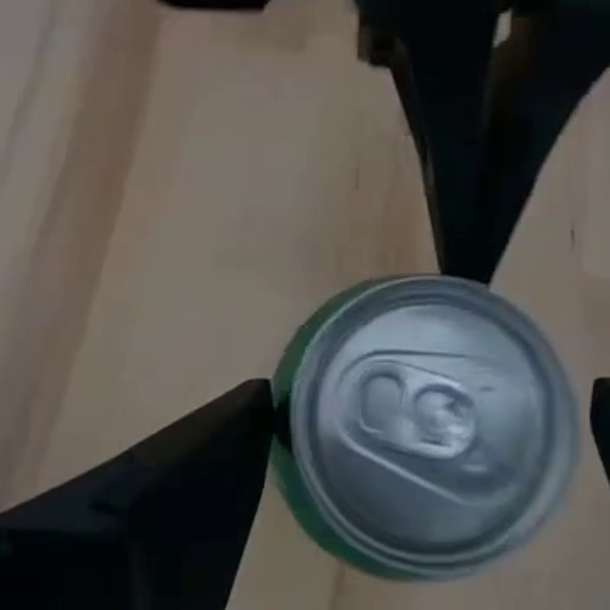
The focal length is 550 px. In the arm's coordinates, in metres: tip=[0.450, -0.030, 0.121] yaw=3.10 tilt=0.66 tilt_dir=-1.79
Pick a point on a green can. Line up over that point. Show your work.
Green can: pixel (424, 458)
Going straight down, the gripper lands at: (427, 406)
Offset right in the picture ≈ -0.002 m
Offset up in the picture ≈ -0.010 m
Picture right, in the arm's axes = (cos(yaw), sin(yaw)) = (cos(3.10), sin(3.10)) = (-0.999, 0.042)
Picture up, in the arm's axes = (-sin(yaw), cos(yaw)) = (-0.042, -0.999)
Move = offset right × picture right + offset up × picture up = -0.002 × (-0.999, 0.042) + (-0.010) × (-0.042, -0.999) = (0.002, 0.010) m
New position = tip + move = (0.450, -0.030) + (0.002, 0.010) = (0.452, -0.020) m
Length of the move = √(0.002² + 0.010²) = 0.010 m
Lined up before moving (within 0.02 m)? 0.010 < 0.02, so yes
